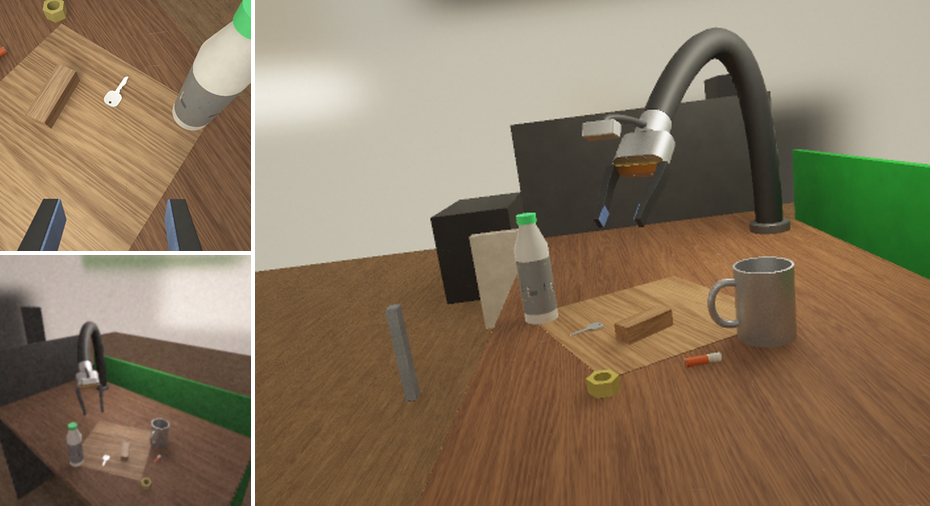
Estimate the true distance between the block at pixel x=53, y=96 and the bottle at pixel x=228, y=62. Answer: approx. 0.208 metres
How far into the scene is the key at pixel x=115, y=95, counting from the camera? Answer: approx. 0.289 metres
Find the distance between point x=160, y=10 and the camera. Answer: approx. 0.347 metres
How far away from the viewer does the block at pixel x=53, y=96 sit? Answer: approx. 0.268 metres
